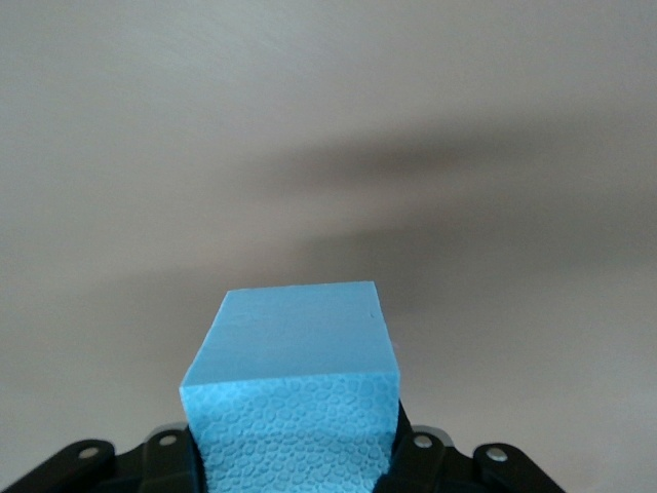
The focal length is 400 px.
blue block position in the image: (292, 395)
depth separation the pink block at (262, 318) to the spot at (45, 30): No pink block in view
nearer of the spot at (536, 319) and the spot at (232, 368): The spot at (232, 368)
